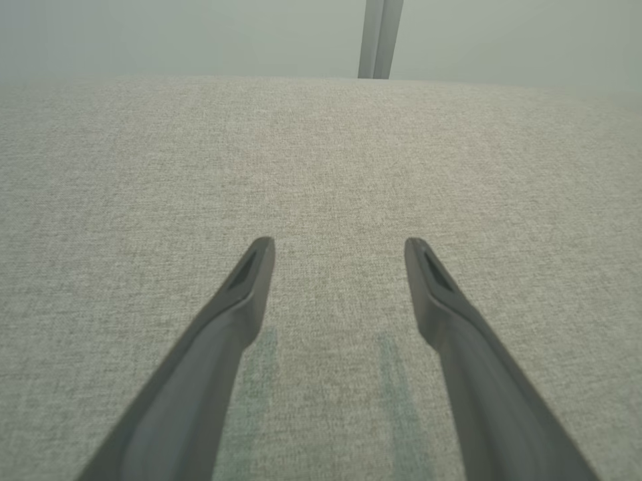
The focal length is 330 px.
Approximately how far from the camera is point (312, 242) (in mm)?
156

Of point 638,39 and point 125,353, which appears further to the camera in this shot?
point 638,39

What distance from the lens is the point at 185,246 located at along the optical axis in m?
0.15

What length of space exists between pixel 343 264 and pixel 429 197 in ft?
0.23

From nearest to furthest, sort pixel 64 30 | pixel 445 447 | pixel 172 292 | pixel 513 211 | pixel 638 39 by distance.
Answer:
pixel 445 447 < pixel 172 292 < pixel 513 211 < pixel 64 30 < pixel 638 39

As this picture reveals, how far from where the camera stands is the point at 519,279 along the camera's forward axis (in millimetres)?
148

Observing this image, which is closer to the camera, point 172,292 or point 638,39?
point 172,292

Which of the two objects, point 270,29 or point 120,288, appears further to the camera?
point 270,29

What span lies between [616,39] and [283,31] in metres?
0.69

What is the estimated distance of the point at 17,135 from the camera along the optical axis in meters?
0.21

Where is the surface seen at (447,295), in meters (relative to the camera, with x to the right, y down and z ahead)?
(0.032, 0.014, 0.083)

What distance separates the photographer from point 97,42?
0.47 m

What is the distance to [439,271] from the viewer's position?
3.57 inches

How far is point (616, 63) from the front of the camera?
666mm

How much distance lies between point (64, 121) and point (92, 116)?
18 millimetres

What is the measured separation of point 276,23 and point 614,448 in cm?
58.9

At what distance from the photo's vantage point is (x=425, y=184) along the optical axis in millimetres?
189

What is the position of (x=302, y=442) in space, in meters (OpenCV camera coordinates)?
(-0.006, 0.065, 0.105)

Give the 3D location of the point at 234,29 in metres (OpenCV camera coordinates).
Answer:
(-0.133, -0.326, 0.489)

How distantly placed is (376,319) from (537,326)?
0.223ft

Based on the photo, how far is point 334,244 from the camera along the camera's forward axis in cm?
15.6

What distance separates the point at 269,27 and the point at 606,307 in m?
0.55

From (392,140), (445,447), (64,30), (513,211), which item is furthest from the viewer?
(64,30)
